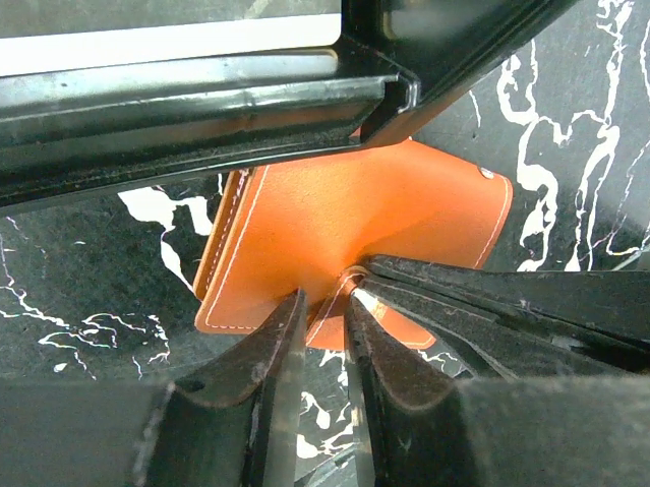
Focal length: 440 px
Q1. i need the depth for the card holder at column 353, row 218
Measure in cm.
A1. 14.1

Q2. How far does the point at column 77, row 343 lie from the point of view of this shot in cm?
A2. 13.6

Q3. Distance of the point at column 606, row 198 from the lens in cm?
A3. 23.2

Q4. depth of the point at column 201, row 292
Measure in cm.
A4. 14.5

Q5. depth of the point at column 279, row 165
Measure in cm.
A5. 12.1

